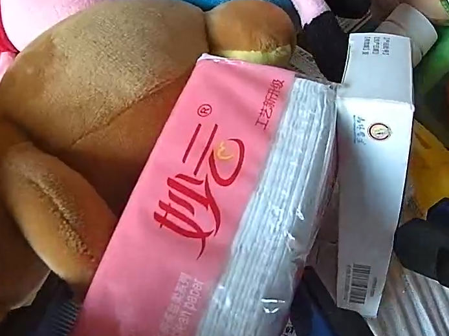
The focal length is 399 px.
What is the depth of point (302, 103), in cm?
10.3
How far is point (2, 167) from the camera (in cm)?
11.2
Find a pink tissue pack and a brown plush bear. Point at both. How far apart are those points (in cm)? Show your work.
Pink tissue pack: at (214, 249), depth ≈ 9.2 cm
Brown plush bear: at (26, 146), depth ≈ 12.0 cm
Offset across the image ≈ 6.3 cm
Depth offset = 12.0 - 9.2 = 2.8 cm
Distance = √(offset across the image² + depth offset²) = √(6.3² + 2.8²) = 6.9 cm
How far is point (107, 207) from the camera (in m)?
0.113
